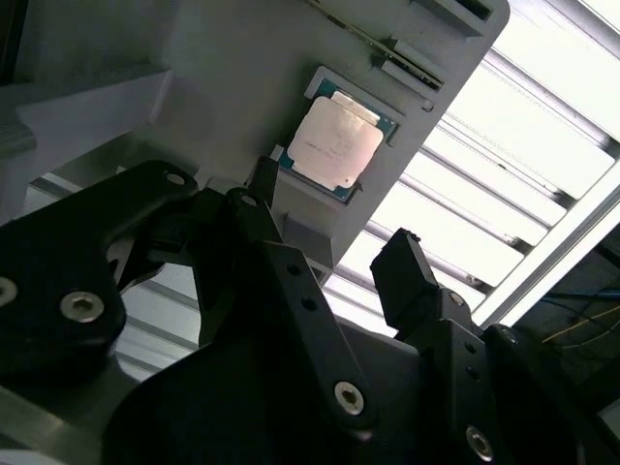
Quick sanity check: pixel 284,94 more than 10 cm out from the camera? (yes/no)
Yes
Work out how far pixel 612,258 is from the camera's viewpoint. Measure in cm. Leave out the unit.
116.0
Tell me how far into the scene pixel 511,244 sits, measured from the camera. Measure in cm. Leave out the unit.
26.5
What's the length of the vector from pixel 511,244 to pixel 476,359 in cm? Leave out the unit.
20.4
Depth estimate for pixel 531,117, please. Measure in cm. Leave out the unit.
22.5
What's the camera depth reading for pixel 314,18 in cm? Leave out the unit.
19.5
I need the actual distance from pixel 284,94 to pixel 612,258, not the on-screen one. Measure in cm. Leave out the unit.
134.8
